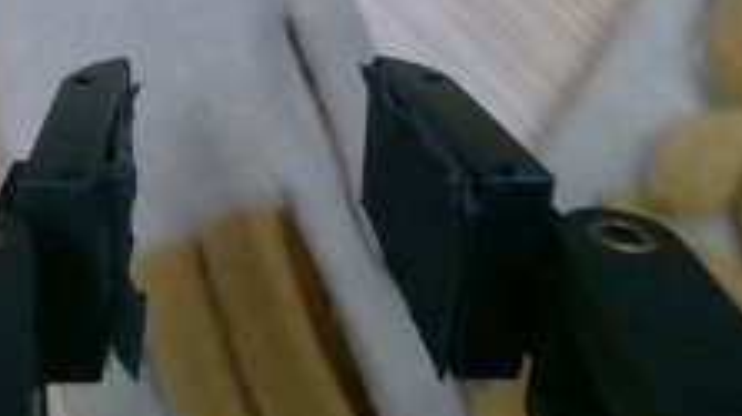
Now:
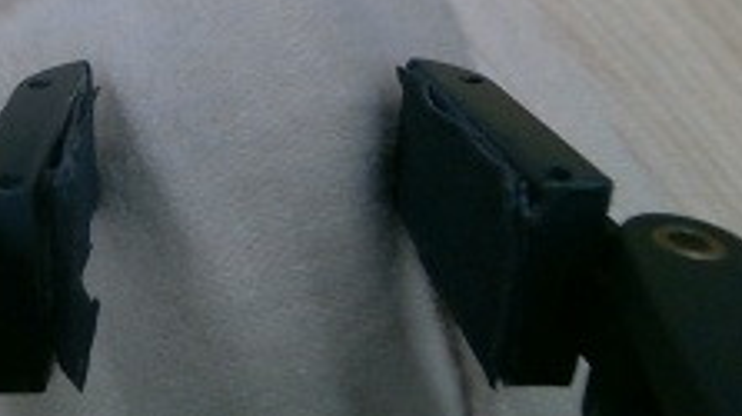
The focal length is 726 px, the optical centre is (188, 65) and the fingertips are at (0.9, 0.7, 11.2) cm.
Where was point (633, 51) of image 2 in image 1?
out of view
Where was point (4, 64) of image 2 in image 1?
[19, 4]
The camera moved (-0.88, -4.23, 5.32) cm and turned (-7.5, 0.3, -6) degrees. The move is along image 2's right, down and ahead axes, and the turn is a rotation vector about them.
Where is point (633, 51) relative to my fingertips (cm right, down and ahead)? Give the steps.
Match in image 1: out of view, so can't triangulate
Depth by eye: about 13.9 cm
Right of the camera = (x - centre x) * depth / focal length = (633 - 188) * 13.9 / 726 = 8.5 cm
Down from the camera = (y - centre y) * depth / focal length = (51 - 65) * 13.9 / 726 = -0.3 cm
Offset = (right, down, depth) - fingertips = (8.5, -0.3, 13.9) - (0.9, 0.7, 11.2) = (7.6, -1.0, 2.7) cm
Is that point where the fingertips would close? no
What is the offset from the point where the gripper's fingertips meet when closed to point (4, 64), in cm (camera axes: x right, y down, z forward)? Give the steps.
Match in image 1: (19, 4)
Lens distortion: small
With the camera's turn undone = (19, 4) rotated by (7.5, -0.3, 6) degrees = (24, -111)
Parallax in y = -111 - 64 = -175 px
Pixels from centre = -111 - 65 = -176 px
Depth = (focal length * move down - pixels from centre * move ahead) / parallax = (726 * (-4.23) - (-176) * 5.32) / (-175) = (-3070.98 - (-936.32)) / (-175) = -2134.66 / (-175) = 12.2 cm
Right of the camera = (x - centre x) * depth / focal length = (4 - 188) * 12.2 / 726 = -3.1 cm
Down from the camera = (y - centre y) * depth / focal length = (64 - 65) * 12.2 / 726 = 0.0 cm
Offset = (right, down, depth) - fingertips = (-3.1, 0.0, 12.2) - (0.9, 0.7, 11.2) = (-4.0, -0.7, 1.0) cm
Is that point where the fingertips would close? maybe
